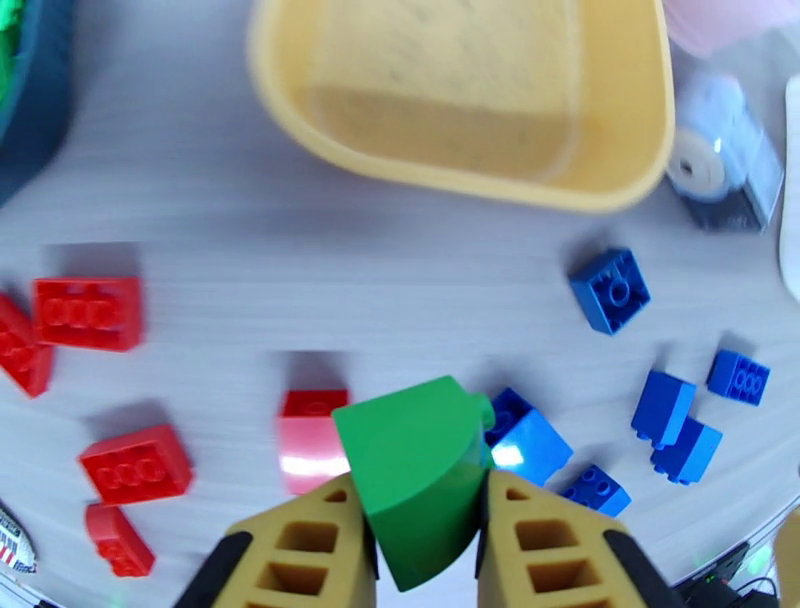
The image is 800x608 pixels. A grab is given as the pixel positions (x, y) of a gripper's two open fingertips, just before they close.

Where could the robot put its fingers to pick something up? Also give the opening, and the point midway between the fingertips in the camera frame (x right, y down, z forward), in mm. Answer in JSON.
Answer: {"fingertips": [[548, 336], [650, 259]], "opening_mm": 79, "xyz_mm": [101, 0, 206]}

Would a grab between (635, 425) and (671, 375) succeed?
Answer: No

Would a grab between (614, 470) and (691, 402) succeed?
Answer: No

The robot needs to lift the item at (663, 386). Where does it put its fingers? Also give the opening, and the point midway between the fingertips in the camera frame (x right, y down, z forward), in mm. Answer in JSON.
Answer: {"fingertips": [[639, 450], [672, 361]], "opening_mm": 60, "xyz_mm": [152, 69, 221]}

